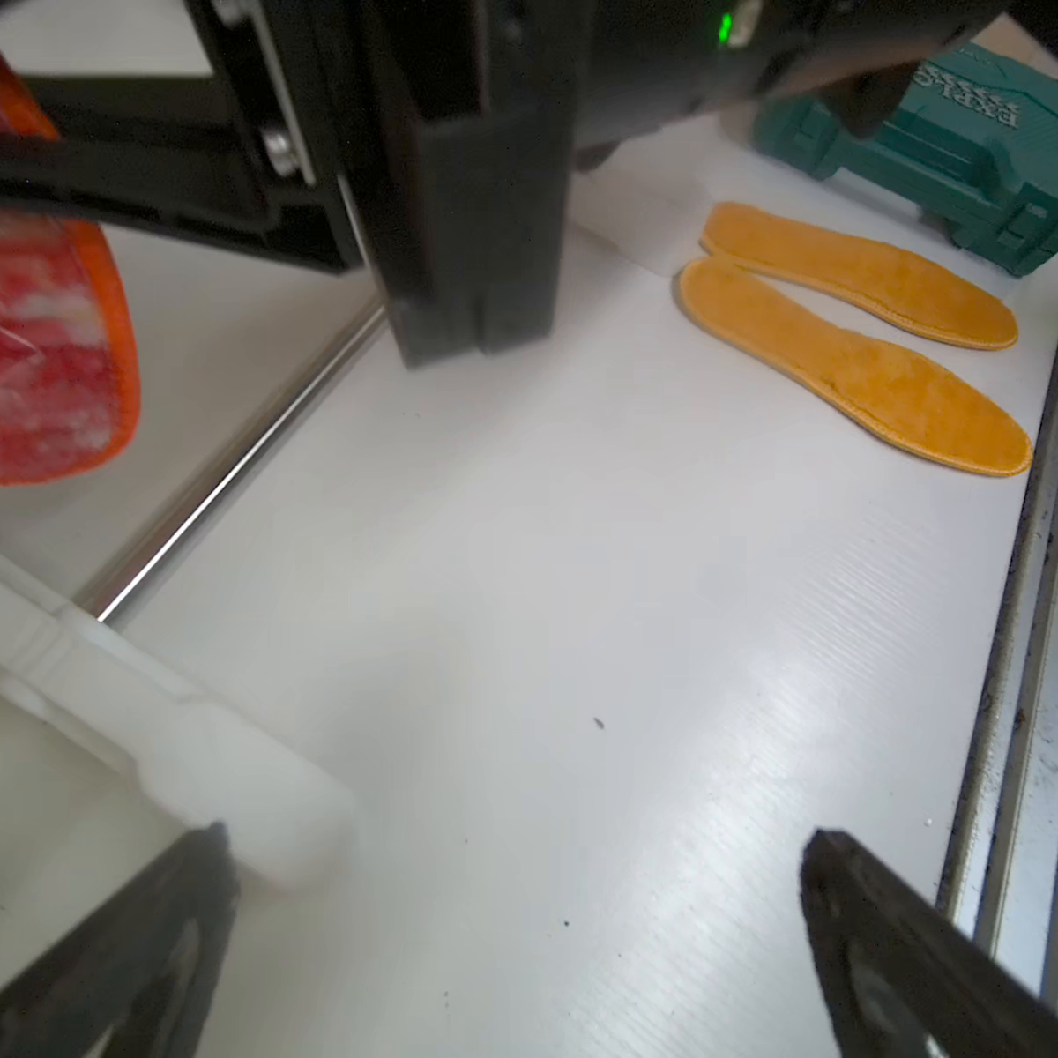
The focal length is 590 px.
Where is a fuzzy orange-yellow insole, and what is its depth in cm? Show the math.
Position in the image: (876, 380)
Edges: (679, 279), (1028, 464)
Size in the image = sqrt((1028 - 679)**2 + (464 - 279)**2) = 395 px
Actual size ~ 23.8 cm
Distance = focal length * actual size / size in the image = 590 * 23.8 / 395 = 35.5 cm
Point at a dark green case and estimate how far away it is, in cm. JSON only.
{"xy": [982, 148], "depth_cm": 42.7}
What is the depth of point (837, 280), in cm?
40.1
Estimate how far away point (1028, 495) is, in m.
0.36
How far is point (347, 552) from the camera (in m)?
0.27
